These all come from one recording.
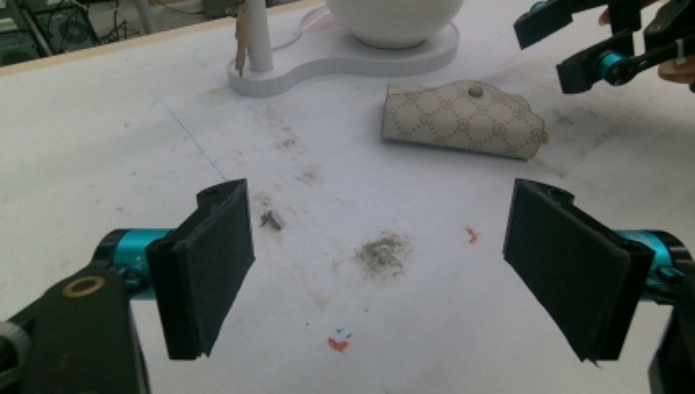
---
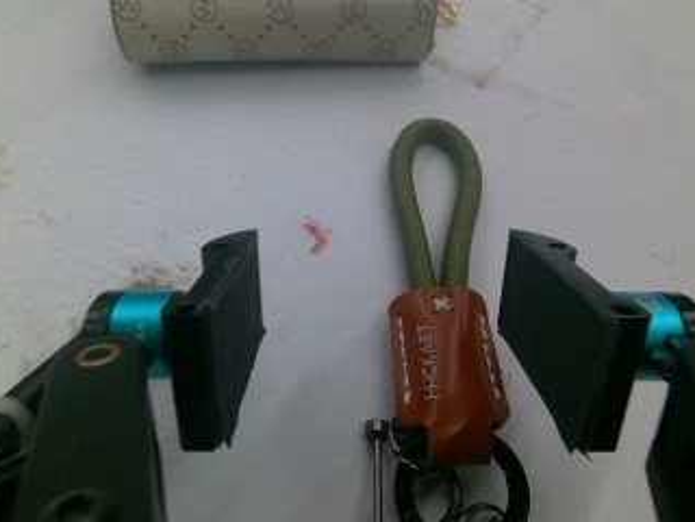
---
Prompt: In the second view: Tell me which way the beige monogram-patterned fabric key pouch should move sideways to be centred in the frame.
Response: right

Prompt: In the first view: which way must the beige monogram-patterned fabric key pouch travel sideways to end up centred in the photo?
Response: left

